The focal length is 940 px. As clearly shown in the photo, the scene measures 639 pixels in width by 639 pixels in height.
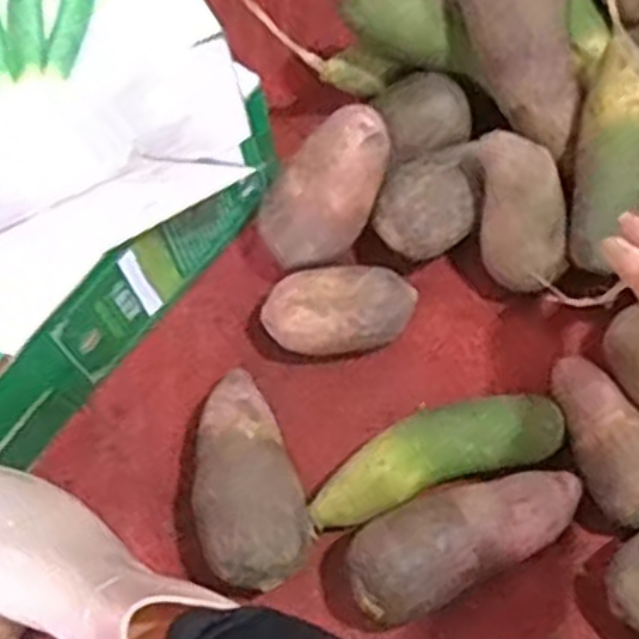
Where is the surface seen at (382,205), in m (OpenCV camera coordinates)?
(0.051, -0.087, 0.749)

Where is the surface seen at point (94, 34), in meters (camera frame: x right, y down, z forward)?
(-0.119, -0.152, 0.549)

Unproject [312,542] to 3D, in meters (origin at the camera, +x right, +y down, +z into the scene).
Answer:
(-0.005, 0.168, 0.697)

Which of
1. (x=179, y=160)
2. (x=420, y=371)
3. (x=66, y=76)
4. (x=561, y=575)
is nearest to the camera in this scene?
(x=66, y=76)

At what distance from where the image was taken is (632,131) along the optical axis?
0.696m

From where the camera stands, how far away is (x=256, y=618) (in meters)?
0.481

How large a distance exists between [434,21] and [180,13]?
0.917ft

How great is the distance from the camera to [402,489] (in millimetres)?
679

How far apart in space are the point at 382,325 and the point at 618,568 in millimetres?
255

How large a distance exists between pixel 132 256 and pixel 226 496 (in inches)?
7.39

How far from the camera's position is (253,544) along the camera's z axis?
0.641 metres

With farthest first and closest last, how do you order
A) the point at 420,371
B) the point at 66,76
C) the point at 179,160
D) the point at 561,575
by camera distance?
1. the point at 420,371
2. the point at 561,575
3. the point at 179,160
4. the point at 66,76

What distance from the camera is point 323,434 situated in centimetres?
74.9

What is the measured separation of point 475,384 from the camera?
75.3cm

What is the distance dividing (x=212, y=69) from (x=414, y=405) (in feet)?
1.040

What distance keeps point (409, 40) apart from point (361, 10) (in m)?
0.046

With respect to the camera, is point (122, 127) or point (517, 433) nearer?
point (122, 127)

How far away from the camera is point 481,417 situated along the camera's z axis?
68.0 cm

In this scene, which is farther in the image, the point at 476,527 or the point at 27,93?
the point at 476,527

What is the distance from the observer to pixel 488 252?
73.5cm

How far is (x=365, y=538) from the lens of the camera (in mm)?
629

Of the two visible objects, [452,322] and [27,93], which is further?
[452,322]

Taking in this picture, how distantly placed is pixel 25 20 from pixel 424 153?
300 mm
